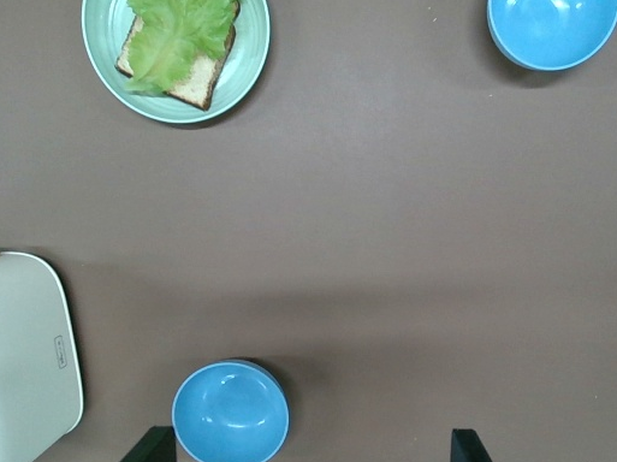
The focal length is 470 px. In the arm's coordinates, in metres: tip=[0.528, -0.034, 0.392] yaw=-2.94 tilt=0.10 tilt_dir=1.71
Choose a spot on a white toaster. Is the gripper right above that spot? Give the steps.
White toaster: pixel (19, 383)
Going straight down, the gripper lands at: (339, 251)
Gap right in the picture ~ -0.320 m
Gap up in the picture ~ -0.108 m
Picture right, in the arm's axes = (cos(yaw), sin(yaw)) = (cos(-2.94), sin(-2.94)) = (-0.980, -0.200)
Picture up, in the arm's axes = (-sin(yaw), cos(yaw)) = (0.200, -0.980)
Move = gap right * picture right + gap up * picture up = -0.320 * (-0.980, -0.200) + (-0.108) * (0.200, -0.980) = (0.292, 0.170) m
Goal = tip + move = (0.528, -0.034) + (0.292, 0.170) = (0.820, 0.136) m
Length of the move = sqrt(0.292**2 + 0.170**2) = 0.338 m
Lined up (within 0.02 m)? 0.338 >= 0.02, so no
